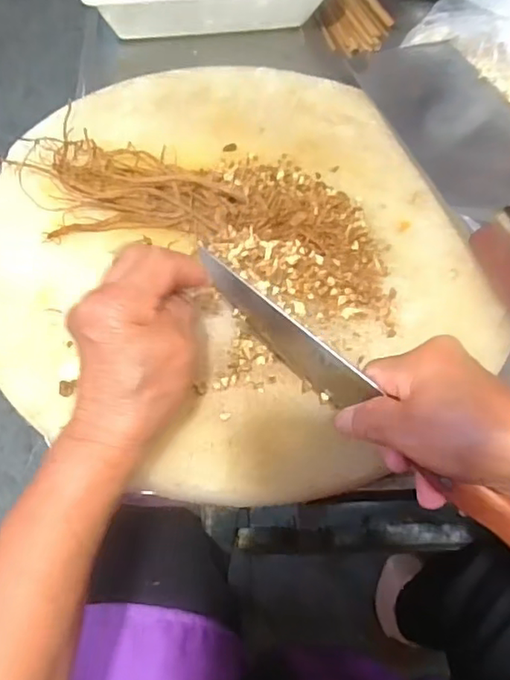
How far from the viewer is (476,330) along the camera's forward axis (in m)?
0.41

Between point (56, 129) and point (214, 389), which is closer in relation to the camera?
point (214, 389)

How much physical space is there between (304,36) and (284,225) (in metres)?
0.32

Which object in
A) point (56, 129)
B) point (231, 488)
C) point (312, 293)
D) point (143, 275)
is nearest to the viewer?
point (143, 275)

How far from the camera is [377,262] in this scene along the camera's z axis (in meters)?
0.43

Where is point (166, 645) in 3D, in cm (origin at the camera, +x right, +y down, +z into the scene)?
(-6.2, 21.5, 38.7)

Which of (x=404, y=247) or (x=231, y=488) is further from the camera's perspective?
(x=404, y=247)

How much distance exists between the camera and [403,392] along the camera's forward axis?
29.9cm

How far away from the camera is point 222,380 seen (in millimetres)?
366

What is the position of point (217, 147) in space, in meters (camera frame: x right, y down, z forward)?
(-0.033, -0.157, 0.489)

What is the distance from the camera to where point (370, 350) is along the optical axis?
1.284 feet

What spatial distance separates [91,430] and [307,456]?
0.439 ft

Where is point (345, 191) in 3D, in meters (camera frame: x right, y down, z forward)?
(0.070, -0.116, 0.475)

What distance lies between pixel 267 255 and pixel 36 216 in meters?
0.18

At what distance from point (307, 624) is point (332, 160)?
25.19 inches

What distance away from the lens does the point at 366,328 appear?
0.40m

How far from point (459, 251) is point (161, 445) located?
26.4cm

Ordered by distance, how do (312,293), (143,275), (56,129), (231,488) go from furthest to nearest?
(56,129) → (312,293) → (231,488) → (143,275)

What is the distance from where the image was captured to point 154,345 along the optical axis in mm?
276

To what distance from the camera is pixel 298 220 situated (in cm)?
42.7

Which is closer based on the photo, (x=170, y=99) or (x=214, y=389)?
(x=214, y=389)

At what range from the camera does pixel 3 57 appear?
60.56 inches

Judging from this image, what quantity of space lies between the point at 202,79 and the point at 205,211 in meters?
0.18
